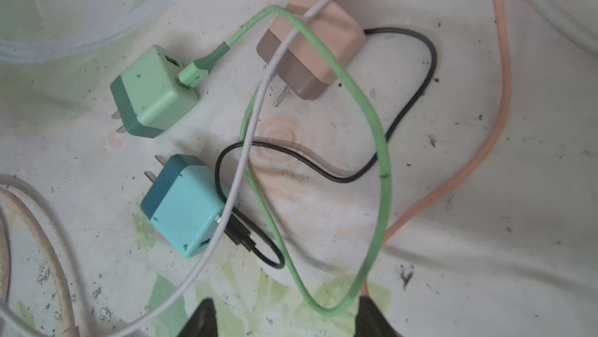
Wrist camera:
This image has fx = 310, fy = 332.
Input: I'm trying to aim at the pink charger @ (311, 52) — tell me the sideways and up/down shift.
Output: right by 1.6 centimetres, up by 5.3 centimetres
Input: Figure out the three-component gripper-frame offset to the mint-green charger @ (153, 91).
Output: left by 8.1 centimetres, up by 2.5 centimetres, forward by 12.4 centimetres
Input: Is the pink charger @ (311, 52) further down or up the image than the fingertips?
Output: up
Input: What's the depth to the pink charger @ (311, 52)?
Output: roughly 16.0 centimetres
